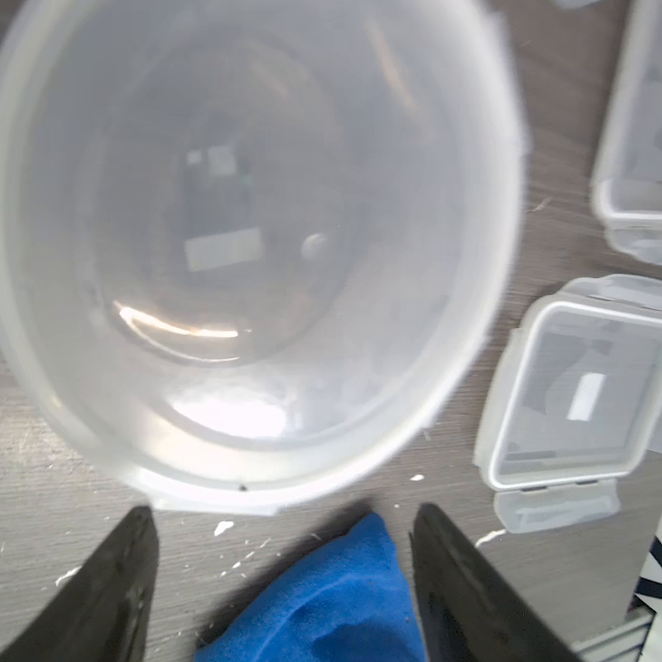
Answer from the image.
The blue cloth at pixel (328,621) is positioned to the gripper's right.
Along the gripper's pointing direction, the blue cloth at pixel (328,621) lies ahead of the fingertips by 77 mm.
Seen from the wrist camera, the blue cloth at pixel (328,621) sits off the gripper axis vertically, at 189 mm down.
